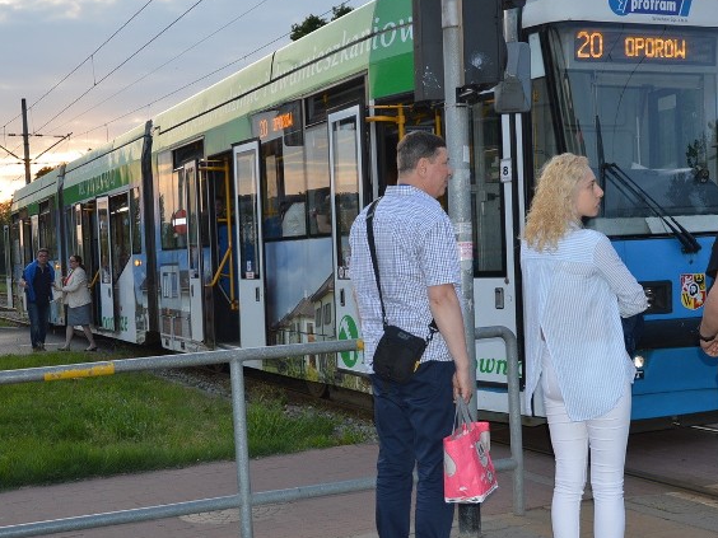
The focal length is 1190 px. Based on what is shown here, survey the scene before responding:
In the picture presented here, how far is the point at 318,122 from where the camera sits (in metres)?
10.7

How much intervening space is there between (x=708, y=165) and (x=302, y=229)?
4.08 meters

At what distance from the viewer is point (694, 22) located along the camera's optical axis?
868 centimetres

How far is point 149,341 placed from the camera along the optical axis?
17.4 metres

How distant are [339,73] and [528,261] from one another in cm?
576

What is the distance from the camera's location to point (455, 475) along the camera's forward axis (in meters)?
4.95

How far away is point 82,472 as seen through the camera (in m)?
8.94

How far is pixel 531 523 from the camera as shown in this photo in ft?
21.2

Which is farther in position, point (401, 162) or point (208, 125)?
point (208, 125)

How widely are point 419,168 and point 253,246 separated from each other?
295 inches

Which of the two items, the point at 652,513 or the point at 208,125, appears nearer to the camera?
the point at 652,513

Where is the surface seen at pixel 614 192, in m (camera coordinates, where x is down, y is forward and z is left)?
(-0.52, 8.14, -1.74)

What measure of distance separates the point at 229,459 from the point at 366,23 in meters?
3.77

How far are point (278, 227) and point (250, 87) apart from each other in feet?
5.93

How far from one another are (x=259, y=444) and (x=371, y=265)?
15.5 feet

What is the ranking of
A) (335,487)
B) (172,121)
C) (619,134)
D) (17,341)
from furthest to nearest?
(17,341) → (172,121) → (619,134) → (335,487)

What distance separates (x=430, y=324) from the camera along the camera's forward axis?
4.96 metres

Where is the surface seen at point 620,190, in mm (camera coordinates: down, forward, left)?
(-539, 8154, -1787)

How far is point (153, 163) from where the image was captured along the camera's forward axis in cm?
1656

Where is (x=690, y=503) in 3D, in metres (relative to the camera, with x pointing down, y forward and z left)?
(1.39, 7.05, -1.97)

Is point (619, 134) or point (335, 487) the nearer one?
point (335, 487)

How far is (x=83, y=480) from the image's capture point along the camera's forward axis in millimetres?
8831

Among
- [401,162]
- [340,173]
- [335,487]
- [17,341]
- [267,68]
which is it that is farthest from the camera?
[17,341]
